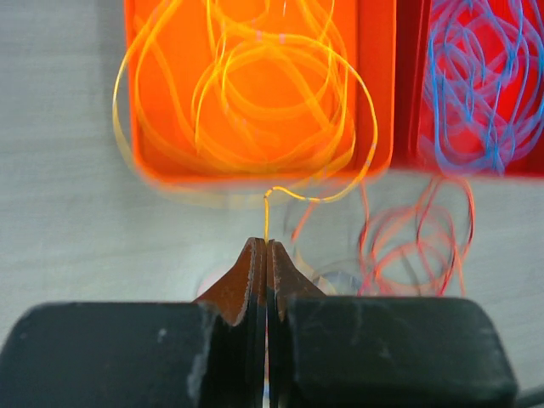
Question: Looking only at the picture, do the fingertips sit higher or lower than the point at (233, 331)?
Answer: The fingertips are higher in the picture.

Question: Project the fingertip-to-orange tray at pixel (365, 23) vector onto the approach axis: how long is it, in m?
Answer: The forward offset of the orange tray at pixel (365, 23) from the gripper's fingertips along the gripper's axis is 0.210 metres.

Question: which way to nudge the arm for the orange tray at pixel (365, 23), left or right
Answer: With the gripper as reference, the orange tray at pixel (365, 23) sits to the right.

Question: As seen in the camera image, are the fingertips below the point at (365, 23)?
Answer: Yes.

